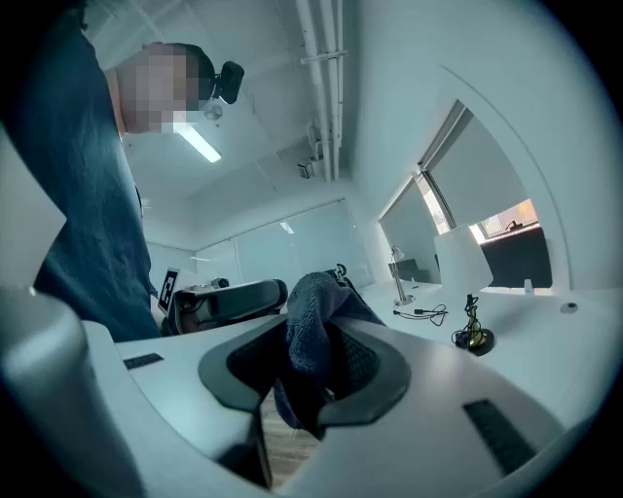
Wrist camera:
Is the separation between the surface at x=369, y=226 and the camera under 5 m? Write 1 for yes and 0 for no. 1
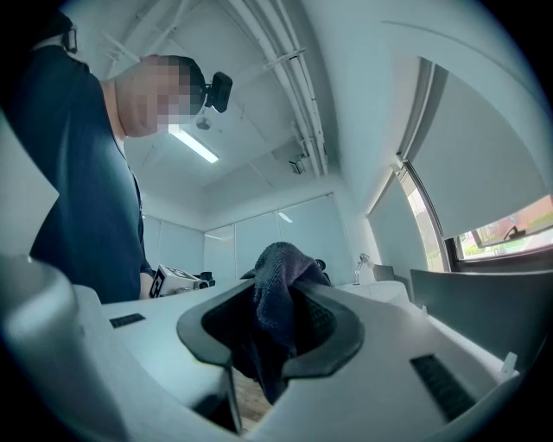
Is the separation between the surface at x=249, y=160 and the camera under 2 m? Write 1 for yes and 0 for no. 0
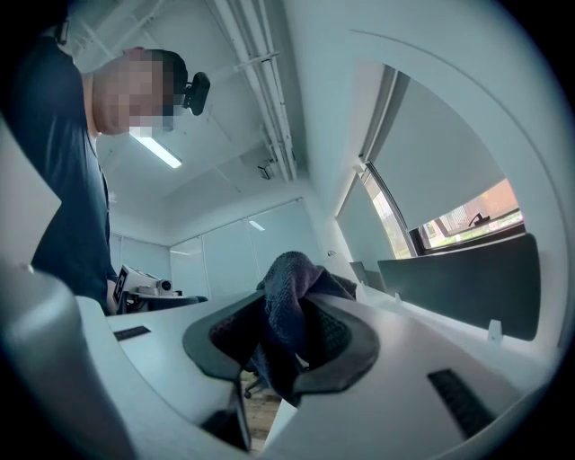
Is the separation between the cloth at x=289, y=306 and the camera under 0.1 m? Write 1 for yes and 0 for no. 1
